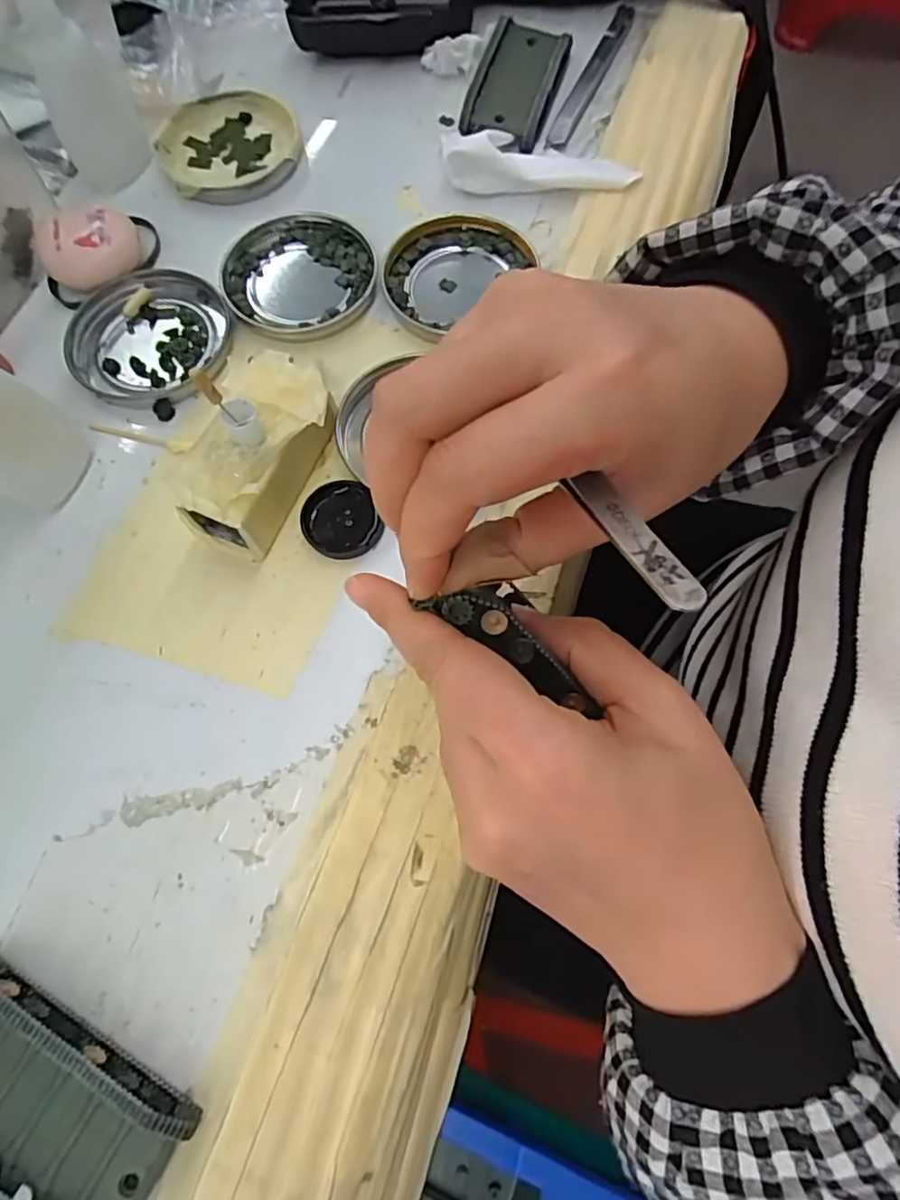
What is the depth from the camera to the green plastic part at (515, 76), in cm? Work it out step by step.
Edge pixels: (564, 33), (521, 152)
Physical size across the view ≈ 7.4 cm
Size in the image = √((564 − 521)² + (152 − 33)²) = 127 px
Focal length ≈ 610 px
Distance = focal length × physical size / size in the image = 610 × 7.4 / 127 = 35.5 cm
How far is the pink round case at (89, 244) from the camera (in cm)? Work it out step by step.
Edge pixels: (35, 247), (142, 247)
Physical size across the view ≈ 5.5 cm
Size in the image = 142 − 35 = 107 px
Distance = focal length × physical size / size in the image = 610 × 5.5 / 107 = 31.4 cm
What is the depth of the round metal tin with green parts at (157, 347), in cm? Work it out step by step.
Edge pixels: (63, 339), (231, 339)
Physical size across the view ≈ 8.4 cm
Size in the image = 231 − 63 = 168 px
Distance = focal length × physical size / size in the image = 610 × 8.4 / 168 = 30.5 cm
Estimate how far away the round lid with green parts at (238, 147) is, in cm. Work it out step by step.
Edge pixels: (155, 147), (303, 147)
Physical size across the view ≈ 8.5 cm
Size in the image = 303 − 155 = 148 px
Distance = focal length × physical size / size in the image = 610 × 8.5 / 148 = 35.0 cm
